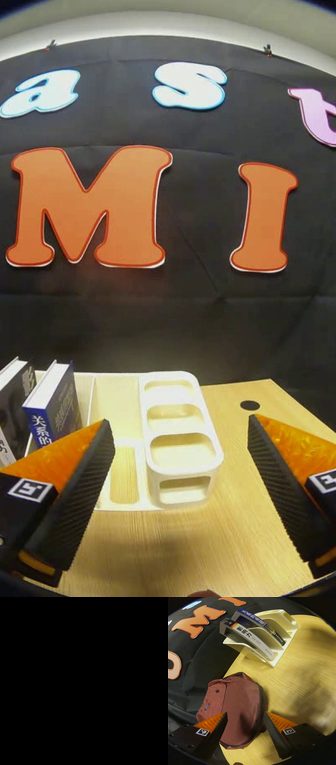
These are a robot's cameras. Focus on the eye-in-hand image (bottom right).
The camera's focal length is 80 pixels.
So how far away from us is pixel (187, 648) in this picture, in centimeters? 32.4 cm
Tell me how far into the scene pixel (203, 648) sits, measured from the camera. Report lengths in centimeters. 41.3 cm
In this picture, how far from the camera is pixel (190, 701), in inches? 20.7 in
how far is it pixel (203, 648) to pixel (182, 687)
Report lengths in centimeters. 44.8 cm
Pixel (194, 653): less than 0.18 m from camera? No
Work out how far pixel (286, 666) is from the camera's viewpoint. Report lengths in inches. 8.8 in
